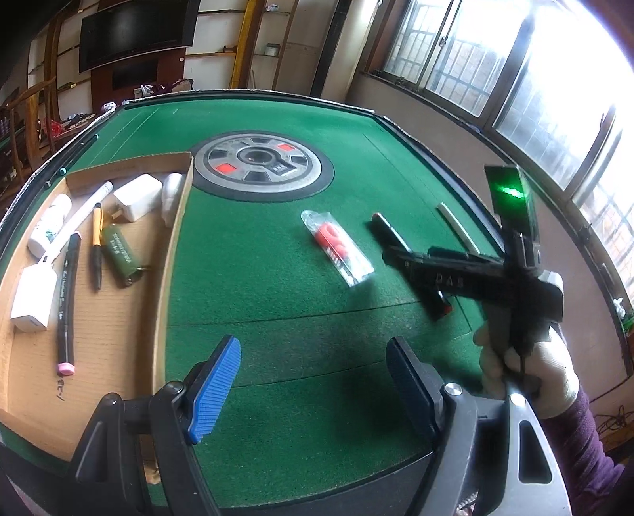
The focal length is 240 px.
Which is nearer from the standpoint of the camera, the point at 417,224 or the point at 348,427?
the point at 348,427

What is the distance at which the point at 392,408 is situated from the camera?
16.0 centimetres

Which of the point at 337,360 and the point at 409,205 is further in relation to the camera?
the point at 409,205

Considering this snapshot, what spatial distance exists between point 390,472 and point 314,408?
7.8cm

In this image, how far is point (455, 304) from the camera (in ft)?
0.80

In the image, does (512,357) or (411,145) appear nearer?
(512,357)

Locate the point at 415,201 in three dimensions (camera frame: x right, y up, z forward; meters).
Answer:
(0.169, 0.120, 0.363)

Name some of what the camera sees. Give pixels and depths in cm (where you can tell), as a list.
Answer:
- orange-barrelled pen [96,246]
- white marker [85,210]
- green cylinder [121,254]: 16.1 cm
- round grey panel [262,163]: 31.9 cm
- pink-ended black marker [65,298]
- bench [277,337]: 17.6 cm

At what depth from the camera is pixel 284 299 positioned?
197 mm

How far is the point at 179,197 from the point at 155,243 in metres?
0.05

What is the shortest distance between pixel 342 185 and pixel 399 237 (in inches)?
4.74

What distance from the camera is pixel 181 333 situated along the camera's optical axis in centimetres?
15.6

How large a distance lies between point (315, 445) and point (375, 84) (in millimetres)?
2264

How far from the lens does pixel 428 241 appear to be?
0.991 feet

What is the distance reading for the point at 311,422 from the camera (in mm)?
143

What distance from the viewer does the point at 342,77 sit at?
1.59 meters

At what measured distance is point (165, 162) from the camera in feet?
0.74

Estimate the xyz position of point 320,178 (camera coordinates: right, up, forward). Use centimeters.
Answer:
(1.0, 13.6, 32.7)
